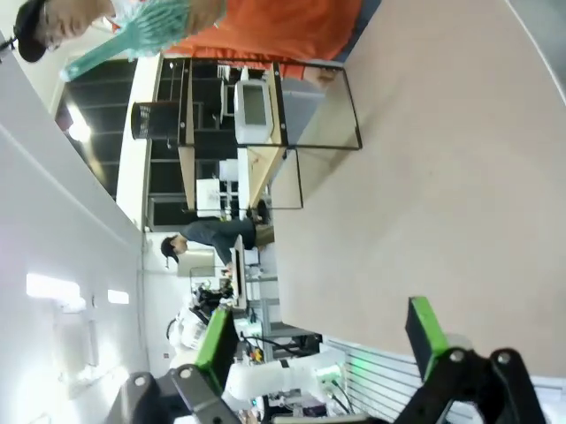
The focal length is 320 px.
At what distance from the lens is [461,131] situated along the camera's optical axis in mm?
335

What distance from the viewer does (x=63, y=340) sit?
2459 mm

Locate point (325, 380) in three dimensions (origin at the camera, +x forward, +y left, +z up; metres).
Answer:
(0.970, -0.161, -0.528)

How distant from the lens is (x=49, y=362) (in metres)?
2.105

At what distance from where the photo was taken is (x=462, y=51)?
306 mm

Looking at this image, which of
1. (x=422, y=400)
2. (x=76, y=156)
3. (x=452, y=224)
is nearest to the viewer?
(x=422, y=400)

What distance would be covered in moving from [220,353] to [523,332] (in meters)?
0.313

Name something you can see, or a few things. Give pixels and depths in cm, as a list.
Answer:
- table (424, 177): 41.2 cm

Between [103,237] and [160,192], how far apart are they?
2475 millimetres

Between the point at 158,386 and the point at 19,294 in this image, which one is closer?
the point at 158,386

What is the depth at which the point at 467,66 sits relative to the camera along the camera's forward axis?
30.4cm

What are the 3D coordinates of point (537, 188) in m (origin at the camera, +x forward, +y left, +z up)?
(0.236, -0.251, 0.031)

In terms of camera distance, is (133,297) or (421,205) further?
(133,297)

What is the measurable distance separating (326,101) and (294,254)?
1.660 ft

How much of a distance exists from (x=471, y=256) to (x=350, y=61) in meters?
0.458

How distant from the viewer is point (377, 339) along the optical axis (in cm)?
54.2

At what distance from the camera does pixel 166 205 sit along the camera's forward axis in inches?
251.77

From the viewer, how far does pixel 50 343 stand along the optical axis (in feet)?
7.241
